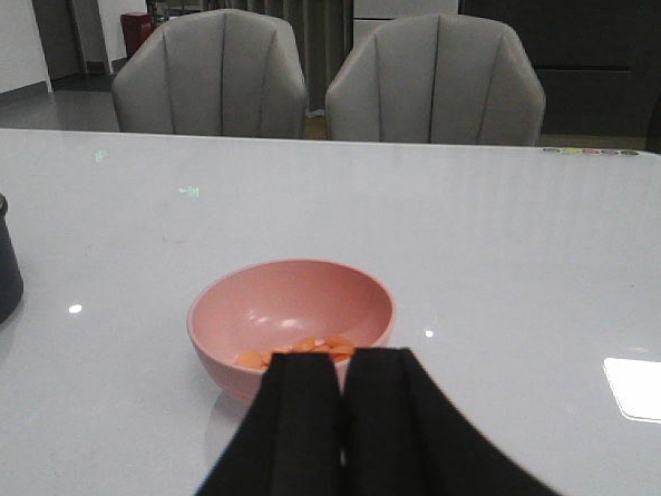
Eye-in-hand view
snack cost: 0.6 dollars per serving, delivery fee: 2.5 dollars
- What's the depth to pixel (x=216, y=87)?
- 53.9 inches.
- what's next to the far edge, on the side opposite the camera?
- two grey padded chairs
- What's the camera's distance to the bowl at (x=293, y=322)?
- 16.8 inches.
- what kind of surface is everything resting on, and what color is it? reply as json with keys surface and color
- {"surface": "table", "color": "white"}
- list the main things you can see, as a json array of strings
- ["pink bowl", "small orange pieces", "white table", "two grey chairs", "dark object at the left edge", "black gripper fingers"]
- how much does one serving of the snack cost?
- one serving costs 0.6 dollars.
